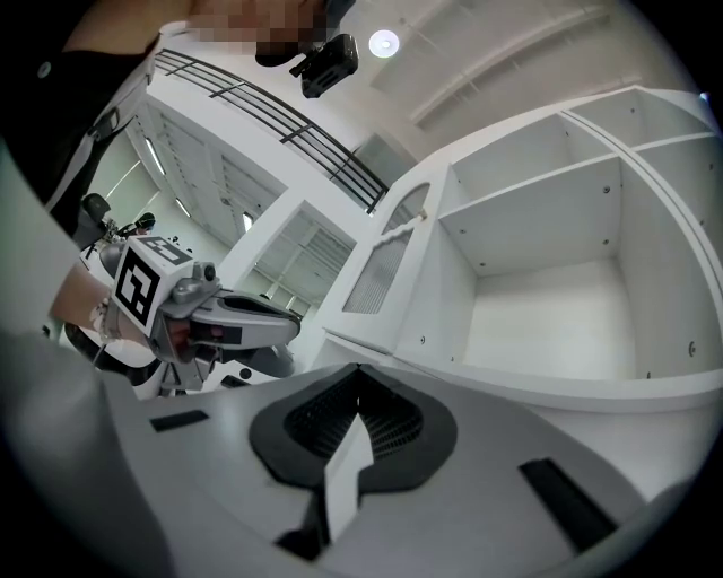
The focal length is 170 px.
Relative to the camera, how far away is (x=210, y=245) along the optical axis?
427.1cm

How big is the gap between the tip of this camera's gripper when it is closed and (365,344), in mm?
217

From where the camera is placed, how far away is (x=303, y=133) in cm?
190.2

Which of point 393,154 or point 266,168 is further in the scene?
point 393,154

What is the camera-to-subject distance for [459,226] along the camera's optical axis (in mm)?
357

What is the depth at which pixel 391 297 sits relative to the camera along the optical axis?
320 mm

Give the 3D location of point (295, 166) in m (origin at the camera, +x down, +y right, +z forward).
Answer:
(-1.296, -0.761, 1.621)

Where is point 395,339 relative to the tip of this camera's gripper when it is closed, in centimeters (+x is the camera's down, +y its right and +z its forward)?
(3.6, 5.8, 15.2)

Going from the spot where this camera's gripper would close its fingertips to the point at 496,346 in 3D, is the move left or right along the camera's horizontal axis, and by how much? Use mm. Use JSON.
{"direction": "right", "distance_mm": 312}

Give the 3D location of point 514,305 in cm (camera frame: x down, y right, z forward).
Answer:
(5.6, 36.7, 33.4)

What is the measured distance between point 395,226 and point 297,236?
257.9cm

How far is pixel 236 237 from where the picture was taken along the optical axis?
4153mm

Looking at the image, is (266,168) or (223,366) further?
(266,168)

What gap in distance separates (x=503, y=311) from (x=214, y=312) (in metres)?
0.535

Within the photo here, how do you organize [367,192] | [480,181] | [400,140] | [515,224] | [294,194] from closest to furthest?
[515,224] < [480,181] < [294,194] < [367,192] < [400,140]

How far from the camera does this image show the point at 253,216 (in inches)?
100.44

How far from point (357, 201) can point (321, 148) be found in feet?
3.189

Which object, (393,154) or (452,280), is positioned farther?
(393,154)

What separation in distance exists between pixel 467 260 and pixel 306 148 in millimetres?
2578

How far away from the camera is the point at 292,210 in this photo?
62.18 inches

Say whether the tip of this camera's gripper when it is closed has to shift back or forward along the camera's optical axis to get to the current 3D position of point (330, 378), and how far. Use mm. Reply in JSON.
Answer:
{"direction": "back", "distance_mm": 25}

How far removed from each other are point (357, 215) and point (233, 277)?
4.949ft

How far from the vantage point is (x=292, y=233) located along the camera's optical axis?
2.697 meters

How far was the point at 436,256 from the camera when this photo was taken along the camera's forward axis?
0.341m

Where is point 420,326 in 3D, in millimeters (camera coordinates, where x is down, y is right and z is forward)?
(79, 101, 289)

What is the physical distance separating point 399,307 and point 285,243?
334.1 centimetres

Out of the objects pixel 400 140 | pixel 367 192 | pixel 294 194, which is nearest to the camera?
pixel 294 194
